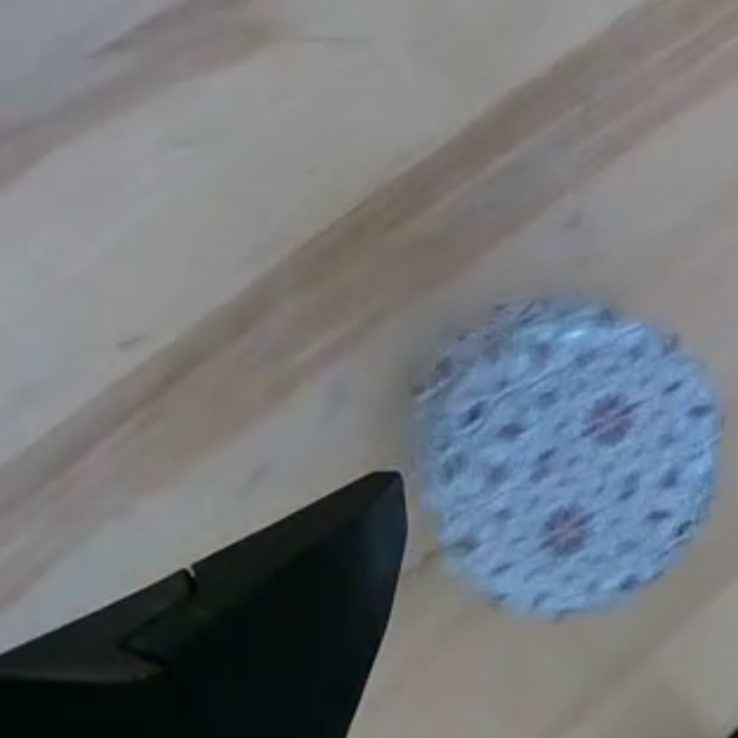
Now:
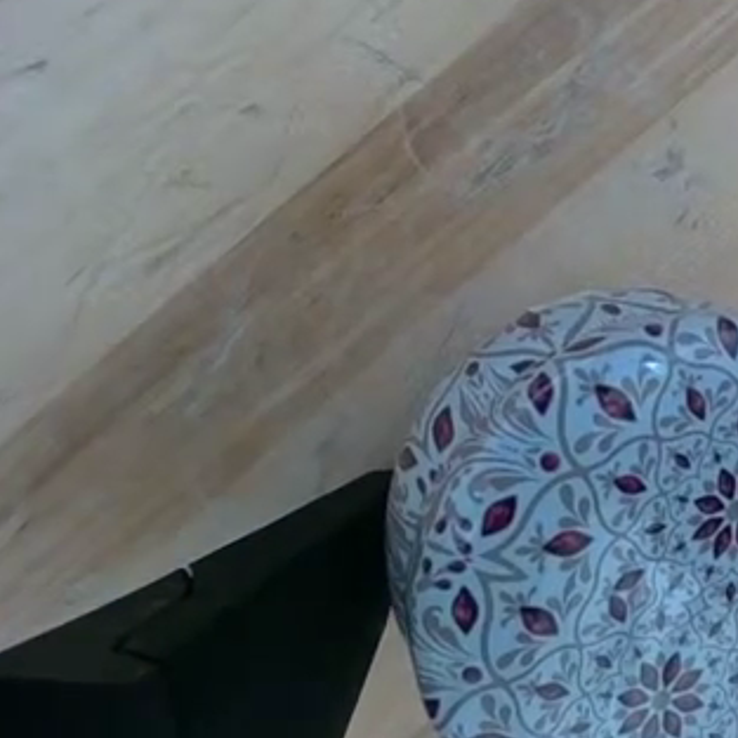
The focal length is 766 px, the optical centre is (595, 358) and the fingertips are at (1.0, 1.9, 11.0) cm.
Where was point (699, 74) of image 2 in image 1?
[601, 160]
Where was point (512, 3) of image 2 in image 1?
[484, 109]
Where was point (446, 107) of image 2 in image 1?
[433, 175]
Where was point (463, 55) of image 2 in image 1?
[446, 143]
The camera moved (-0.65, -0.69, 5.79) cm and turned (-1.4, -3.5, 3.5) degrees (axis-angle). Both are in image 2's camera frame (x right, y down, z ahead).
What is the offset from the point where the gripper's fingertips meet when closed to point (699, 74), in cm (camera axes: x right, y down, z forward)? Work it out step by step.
Same point in image 1: (601, 160)
Lens distortion: small
With the camera's turn undone = (601, 160) rotated by (1.4, 3.5, -3.5) degrees = (635, 138)
Parallax in x = 635 − 699 = -64 px
Pixels from centre = 635 − 595 = 40 px
Depth = (focal length × move right − pixels from centre × move ahead) ÷ parallax = (766 × (-0.65) − 40 × 5.79) ÷ (-64) = (-497.9 − 231.6) ÷ (-64) = -729.5 ÷ (-64) = 11.4 cm
Right of the camera = (x − centre x) × depth ÷ focal length = (699 − 595) × 11.4 ÷ 766 = 1.5 cm
Down from the camera = (y − centre y) × depth ÷ focal length = (74 − 358) × 11.4 ÷ 766 = -4.2 cm
From the fingertips = (right, down, depth) − fingertips = (1.5, -4.2, 11.4) − (1.0, 1.9, 11.0) = (0.5, -6.1, 0.4) cm
Between the fingers? no
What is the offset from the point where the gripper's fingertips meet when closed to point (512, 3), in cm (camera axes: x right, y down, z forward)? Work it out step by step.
Same point in image 1: (484, 109)
Lens distortion: small
With the camera's turn undone = (484, 109) rotated by (1.4, 3.5, -3.5) degrees = (515, 96)
Parallax in y = 96 − 3 = 93 px
Pixels from centre = 96 − 358 = -262 px
Depth = (focal length × move down − pixels from centre × move ahead) ÷ parallax = (766 × (-0.69) − (-262) × 5.79) ÷ 93 = (-528.54 − (-1516.98)) ÷ 93 = 988.44 ÷ 93 = 10.6 cm
Right of the camera = (x − centre x) × depth ÷ focal length = (512 − 595) × 10.6 ÷ 766 = -1.1 cm
Down from the camera = (y − centre y) × depth ÷ focal length = (3 − 358) × 10.6 ÷ 766 = -4.9 cm
From the fingertips = (right, down, depth) − fingertips = (-1.1, -4.9, 10.6) − (1.0, 1.9, 11.0) = (-2.1, -6.8, -0.4) cm
Between the fingers? no
